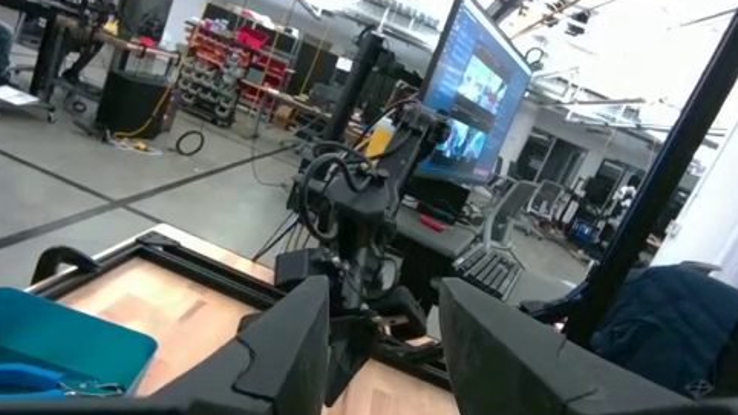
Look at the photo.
closer to camera (the point at (155, 181) vs the point at (449, 250)): the point at (449, 250)
closer to camera (the point at (43, 169) vs the point at (668, 166)): the point at (668, 166)
closer to camera (the point at (724, 201) vs the point at (561, 26)): the point at (724, 201)
